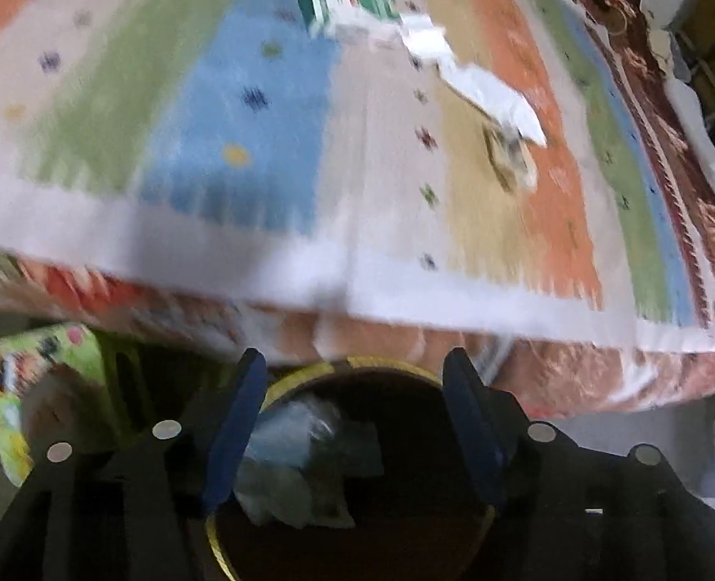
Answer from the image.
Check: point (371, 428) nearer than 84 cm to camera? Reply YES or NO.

YES

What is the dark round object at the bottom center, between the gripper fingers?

Bin

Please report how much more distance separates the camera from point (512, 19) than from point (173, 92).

25 cm

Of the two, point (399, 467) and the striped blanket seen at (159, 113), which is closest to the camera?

The striped blanket seen at (159, 113)

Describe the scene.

A cloth with colorful stripes and small star-like motifs covers a raised surface, with some crumpled white scraps lying on it. Below its edge, a dark round container with a yellow rim holds some pale, crumpled material. Two dark gripper fingers reach in from the bottom of the picture.

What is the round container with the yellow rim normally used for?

It is normally used for holding trash or other loose items.

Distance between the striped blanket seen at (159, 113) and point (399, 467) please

43 cm

